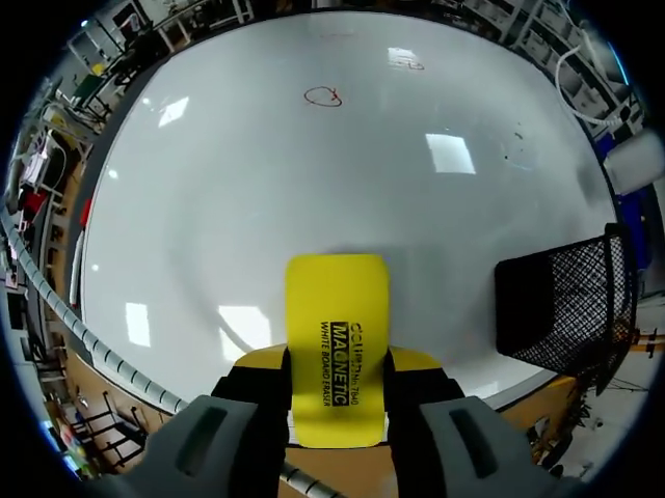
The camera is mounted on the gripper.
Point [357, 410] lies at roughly 93 mm from the camera.
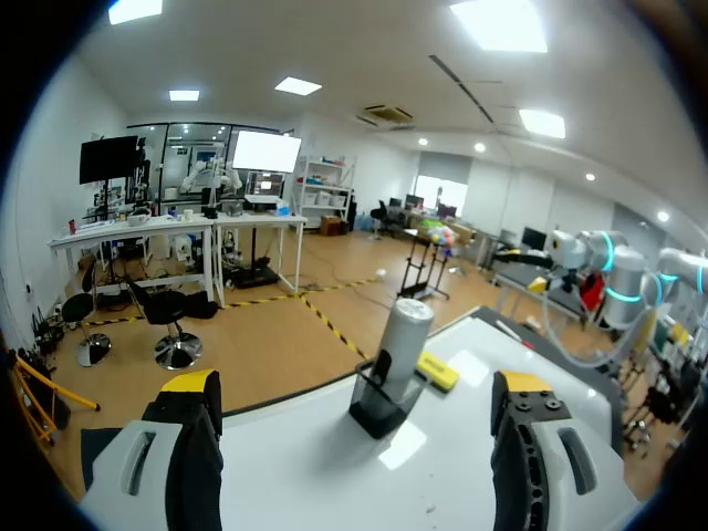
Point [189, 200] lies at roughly 2236 mm from the camera.
